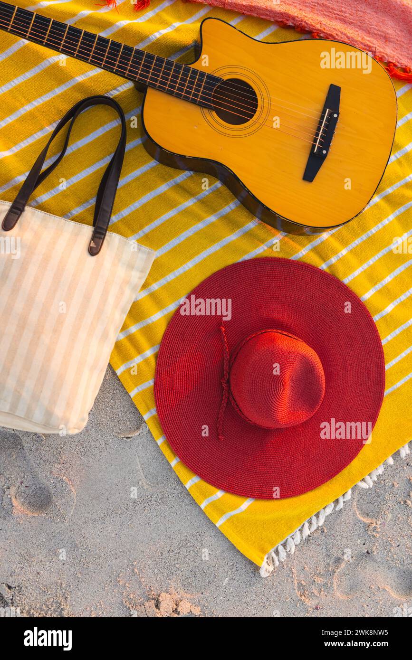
A straight line from the hat crown located at (275,380) to the guitar bridge located at (323,133) would be 1.5 ft long.
A straight line from the spot at pixel (314,502) to the guitar body located at (281,127) would be 2.4 ft long.
A straight line from the spot at pixel (85,5) to the spot at pixel (177,461) would be 3.0 ft long.
Along the camera's viewing axis, the guitar bridge located at (323,133) is 3.7 ft out.
From where the picture was taken, the guitar body located at (281,127) is about 3.7 ft away.
The range from the camera to the spot at pixel (314,502) is 4.1 ft.
